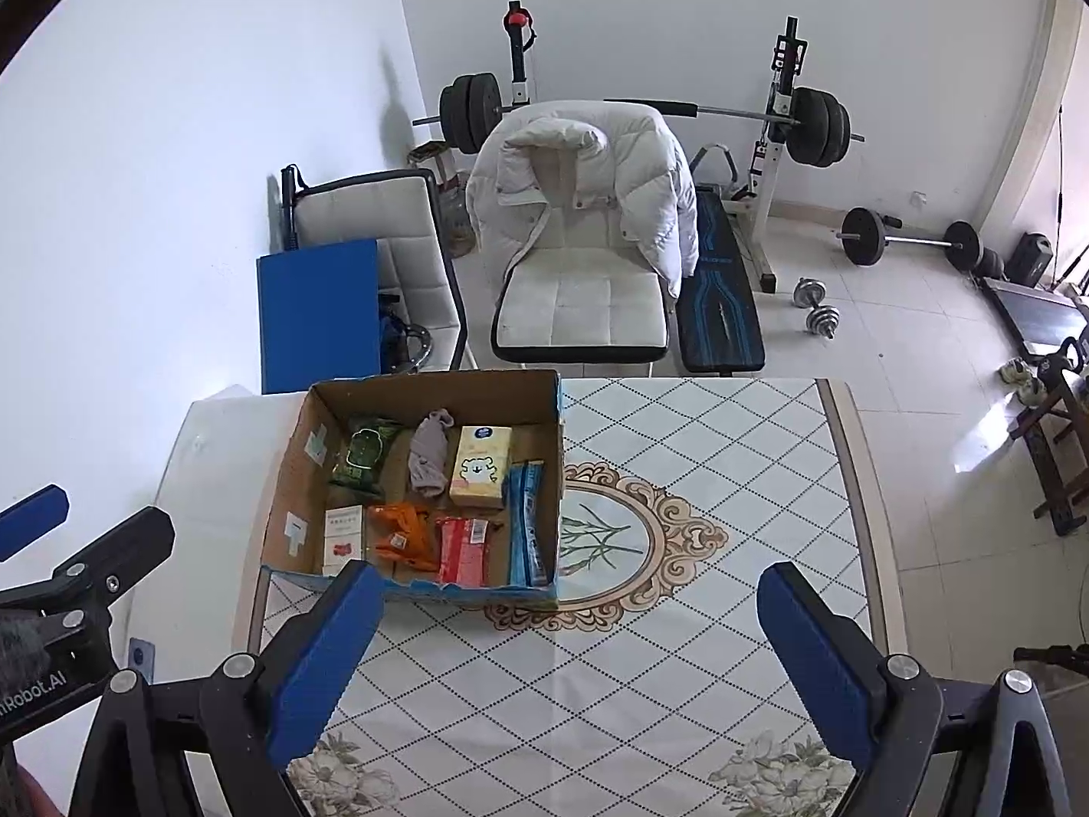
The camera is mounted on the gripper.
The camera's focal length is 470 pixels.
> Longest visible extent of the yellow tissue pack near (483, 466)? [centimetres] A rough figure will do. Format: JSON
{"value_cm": 10}
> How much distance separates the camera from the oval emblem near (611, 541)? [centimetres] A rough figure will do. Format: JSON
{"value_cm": 55}
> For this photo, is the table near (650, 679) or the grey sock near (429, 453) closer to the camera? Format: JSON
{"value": "table"}
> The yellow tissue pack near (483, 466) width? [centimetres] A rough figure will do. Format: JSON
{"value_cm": 7}
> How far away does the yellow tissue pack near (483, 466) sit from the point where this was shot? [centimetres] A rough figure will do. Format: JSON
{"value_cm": 55}
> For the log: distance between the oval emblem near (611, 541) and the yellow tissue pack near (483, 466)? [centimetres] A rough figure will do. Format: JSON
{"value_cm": 18}
